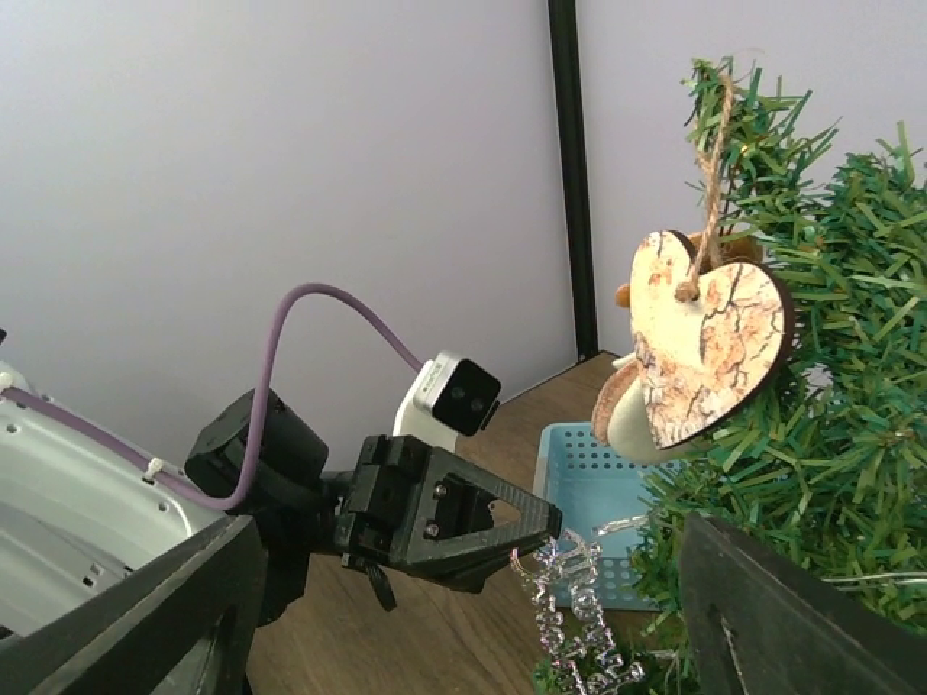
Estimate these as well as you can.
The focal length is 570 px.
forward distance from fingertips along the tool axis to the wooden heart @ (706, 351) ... 10 cm
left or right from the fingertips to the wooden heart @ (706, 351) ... right
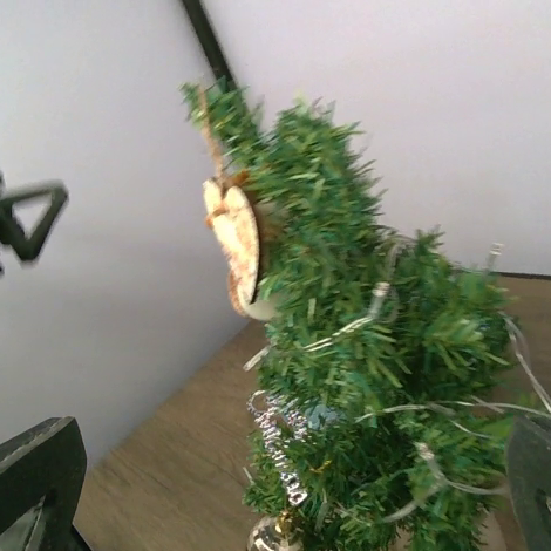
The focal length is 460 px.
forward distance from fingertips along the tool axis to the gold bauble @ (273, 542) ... 11 cm
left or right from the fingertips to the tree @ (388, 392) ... right
